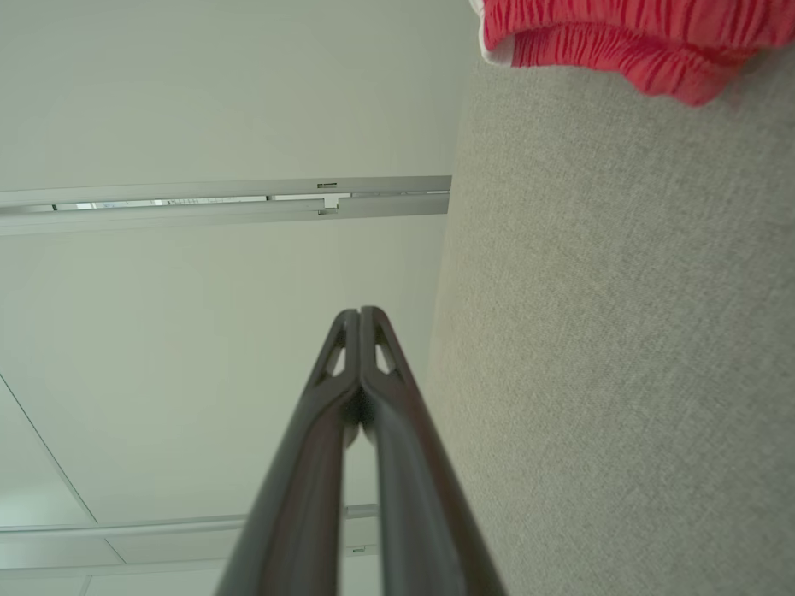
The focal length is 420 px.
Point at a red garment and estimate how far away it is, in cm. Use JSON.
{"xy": [671, 32], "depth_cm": 10.5}
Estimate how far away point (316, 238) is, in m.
0.792
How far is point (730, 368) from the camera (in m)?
0.132
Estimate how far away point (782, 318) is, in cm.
11.5
